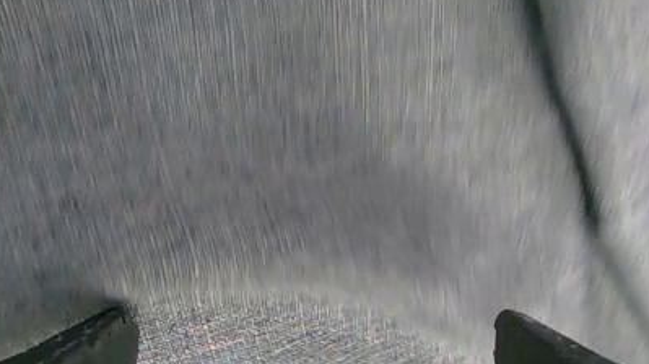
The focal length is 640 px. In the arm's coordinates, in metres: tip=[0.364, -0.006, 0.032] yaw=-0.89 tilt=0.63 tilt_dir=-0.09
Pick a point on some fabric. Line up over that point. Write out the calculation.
Fabric: at (321, 108)
Where the gripper would land: (282, 293)
Error right in the picture ≈ 0.011 m
Error up in the picture ≈ 0.047 m
Picture right, in the arm's axes = (cos(yaw), sin(yaw)) = (cos(-0.89), sin(-0.89)) = (0.629, -0.777)
Picture up, in the arm's axes = (-sin(yaw), cos(yaw)) = (0.777, 0.629)
Move = error right × picture right + error up × picture up = 0.011 × (0.629, -0.777) + 0.047 × (0.777, 0.629) = (0.043, 0.021) m
New position = tip + move = (0.364, -0.006) + (0.043, 0.021) = (0.407, 0.015) m
Length of the move = √(0.043² + 0.021²) = 0.048 m
Lined up already (within 0.02 m)? 0.048 ≥ 0.02, so no
